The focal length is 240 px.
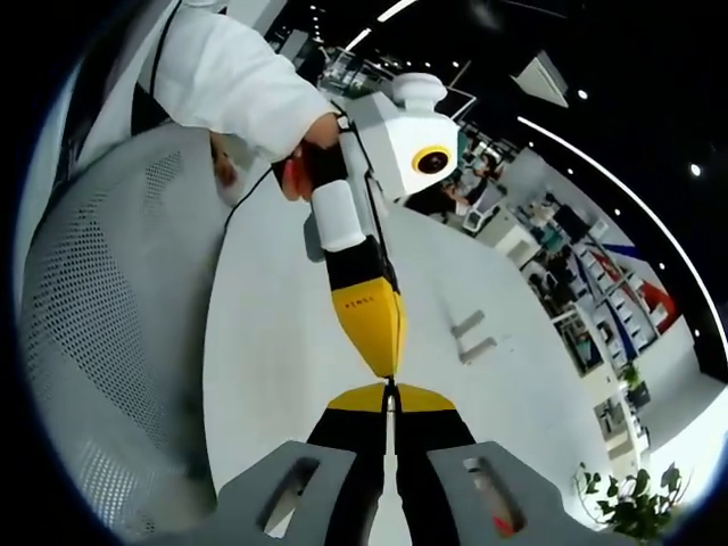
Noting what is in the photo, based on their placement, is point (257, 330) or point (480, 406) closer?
point (257, 330)

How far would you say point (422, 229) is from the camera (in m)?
0.668

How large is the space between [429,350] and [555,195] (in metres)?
5.799

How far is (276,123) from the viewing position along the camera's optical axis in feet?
0.429

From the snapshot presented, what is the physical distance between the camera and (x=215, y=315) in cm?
21.4

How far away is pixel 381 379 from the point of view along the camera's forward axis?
0.903 ft

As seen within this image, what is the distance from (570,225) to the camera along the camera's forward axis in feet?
9.424

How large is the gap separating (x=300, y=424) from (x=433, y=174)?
24.1 cm

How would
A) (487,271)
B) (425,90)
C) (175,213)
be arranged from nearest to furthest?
(425,90)
(175,213)
(487,271)

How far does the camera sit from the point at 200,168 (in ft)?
0.694

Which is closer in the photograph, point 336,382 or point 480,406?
point 336,382

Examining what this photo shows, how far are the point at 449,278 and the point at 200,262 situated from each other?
0.500m

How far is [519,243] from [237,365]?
3920mm

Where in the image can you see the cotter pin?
[391, 403]

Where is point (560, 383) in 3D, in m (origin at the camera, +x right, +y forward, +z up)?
(0.565, 0.546, -0.324)

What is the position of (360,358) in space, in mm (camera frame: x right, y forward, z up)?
(-22, 282, -95)

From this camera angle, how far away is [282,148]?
142 mm

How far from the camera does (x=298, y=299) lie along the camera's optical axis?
291mm
